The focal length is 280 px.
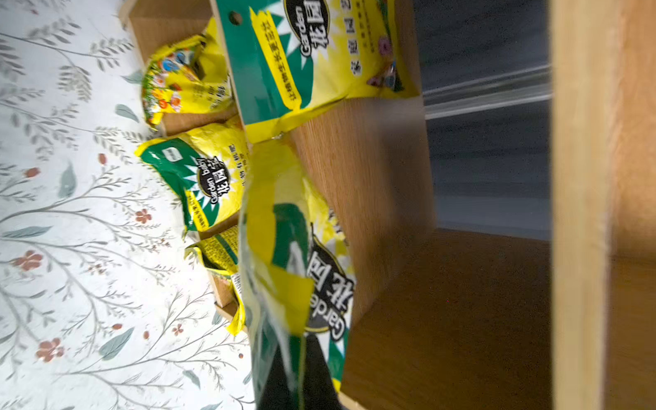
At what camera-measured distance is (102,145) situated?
9.45 inches

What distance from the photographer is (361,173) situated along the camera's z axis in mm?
263

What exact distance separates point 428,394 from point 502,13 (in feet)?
1.477

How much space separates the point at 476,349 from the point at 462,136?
40.5 centimetres

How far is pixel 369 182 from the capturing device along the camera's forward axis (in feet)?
0.900

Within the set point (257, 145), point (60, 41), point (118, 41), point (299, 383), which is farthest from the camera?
point (118, 41)

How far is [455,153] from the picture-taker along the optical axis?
21.37 inches

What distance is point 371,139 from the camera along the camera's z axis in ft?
0.896

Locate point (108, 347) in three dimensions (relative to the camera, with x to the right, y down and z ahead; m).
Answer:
(-0.214, 0.129, 0.256)

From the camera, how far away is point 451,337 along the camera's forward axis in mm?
244

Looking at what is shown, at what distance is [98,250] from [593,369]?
0.334 metres

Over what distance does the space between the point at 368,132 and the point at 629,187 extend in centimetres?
22.6

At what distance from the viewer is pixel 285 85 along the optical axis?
0.536 feet

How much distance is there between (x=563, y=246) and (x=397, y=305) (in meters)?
0.211

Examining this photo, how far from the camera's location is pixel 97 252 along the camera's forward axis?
0.243 m

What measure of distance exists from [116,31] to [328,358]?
1.053 feet

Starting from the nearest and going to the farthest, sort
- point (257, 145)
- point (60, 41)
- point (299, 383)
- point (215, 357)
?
point (299, 383) < point (257, 145) < point (60, 41) < point (215, 357)

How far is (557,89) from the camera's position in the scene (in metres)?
0.079

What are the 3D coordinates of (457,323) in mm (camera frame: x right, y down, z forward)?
(109, 94, 255)

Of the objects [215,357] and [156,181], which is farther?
[215,357]

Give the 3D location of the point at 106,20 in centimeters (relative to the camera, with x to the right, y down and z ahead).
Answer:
(-20.9, -16.2, 23.5)

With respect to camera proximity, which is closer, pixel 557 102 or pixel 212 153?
pixel 557 102
